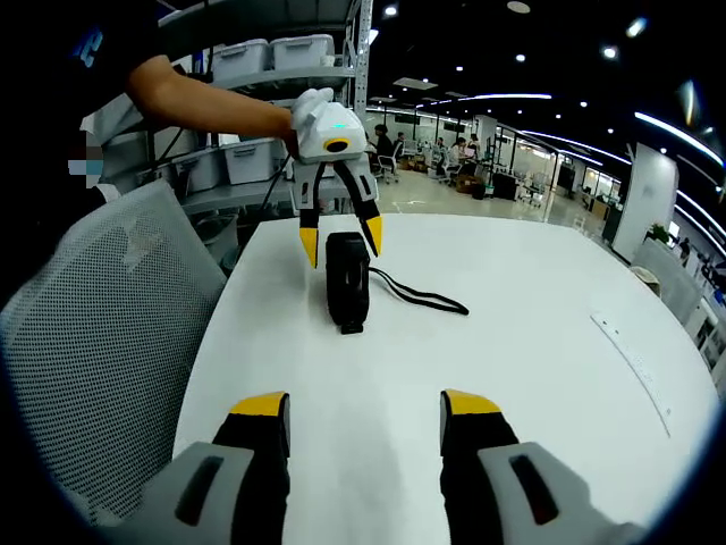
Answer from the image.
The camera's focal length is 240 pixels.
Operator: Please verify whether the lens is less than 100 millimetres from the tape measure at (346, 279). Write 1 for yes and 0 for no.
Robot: 0
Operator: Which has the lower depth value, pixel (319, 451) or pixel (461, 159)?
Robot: pixel (319, 451)
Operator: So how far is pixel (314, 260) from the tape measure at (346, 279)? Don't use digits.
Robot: eighty-four millimetres
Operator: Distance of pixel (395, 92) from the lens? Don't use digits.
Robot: four thousand seven hundred ninety-four millimetres
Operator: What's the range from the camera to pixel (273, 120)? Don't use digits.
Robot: two hundred fifty-seven millimetres
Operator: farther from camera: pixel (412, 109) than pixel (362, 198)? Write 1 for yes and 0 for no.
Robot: 1
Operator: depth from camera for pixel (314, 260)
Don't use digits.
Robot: three hundred ten millimetres
